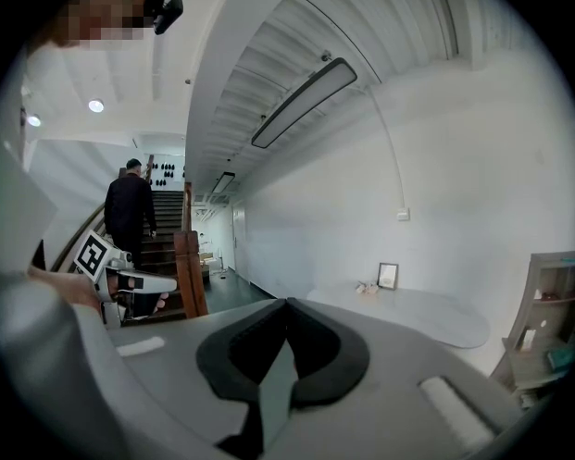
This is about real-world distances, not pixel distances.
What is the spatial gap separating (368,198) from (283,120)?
1037mm

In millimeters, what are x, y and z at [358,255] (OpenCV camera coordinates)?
(661, 241, 1206)

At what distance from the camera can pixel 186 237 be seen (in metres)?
0.82

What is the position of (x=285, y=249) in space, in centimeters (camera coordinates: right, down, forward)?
(-2.8, 29.1, 206.9)

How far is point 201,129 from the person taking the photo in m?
1.19

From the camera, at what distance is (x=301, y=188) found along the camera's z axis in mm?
1780

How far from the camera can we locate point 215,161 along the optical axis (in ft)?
7.48

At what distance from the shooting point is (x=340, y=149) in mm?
1301

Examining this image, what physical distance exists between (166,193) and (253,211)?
3.04 metres

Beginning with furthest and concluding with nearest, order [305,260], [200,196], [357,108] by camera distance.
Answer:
1. [200,196]
2. [305,260]
3. [357,108]

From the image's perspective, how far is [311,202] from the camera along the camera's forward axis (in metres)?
1.65

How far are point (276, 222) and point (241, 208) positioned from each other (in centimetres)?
166.4

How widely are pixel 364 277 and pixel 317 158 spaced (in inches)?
54.80

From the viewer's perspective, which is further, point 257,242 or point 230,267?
point 230,267

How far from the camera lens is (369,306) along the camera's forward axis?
74.9 centimetres

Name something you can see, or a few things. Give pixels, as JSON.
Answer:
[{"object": "person", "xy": [130, 209]}]

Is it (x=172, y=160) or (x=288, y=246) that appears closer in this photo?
(x=288, y=246)

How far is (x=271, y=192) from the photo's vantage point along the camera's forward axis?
7.671 feet
